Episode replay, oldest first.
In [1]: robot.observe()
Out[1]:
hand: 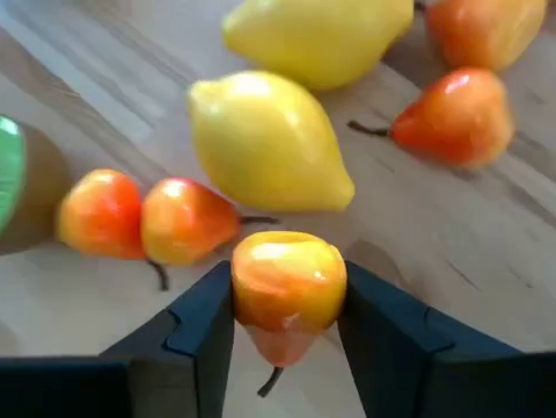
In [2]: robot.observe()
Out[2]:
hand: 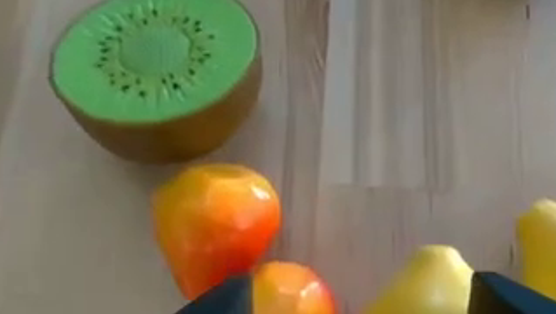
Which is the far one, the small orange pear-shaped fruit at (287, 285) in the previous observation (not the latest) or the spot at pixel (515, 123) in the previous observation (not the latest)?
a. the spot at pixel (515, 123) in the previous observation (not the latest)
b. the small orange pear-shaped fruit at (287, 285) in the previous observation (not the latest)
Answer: a
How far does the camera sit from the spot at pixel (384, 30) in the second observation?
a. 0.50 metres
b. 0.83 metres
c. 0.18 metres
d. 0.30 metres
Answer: c
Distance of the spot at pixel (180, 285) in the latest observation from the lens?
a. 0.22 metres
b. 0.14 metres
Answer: b
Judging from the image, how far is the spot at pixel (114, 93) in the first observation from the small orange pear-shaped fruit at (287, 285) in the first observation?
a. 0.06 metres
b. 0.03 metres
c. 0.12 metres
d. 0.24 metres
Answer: c
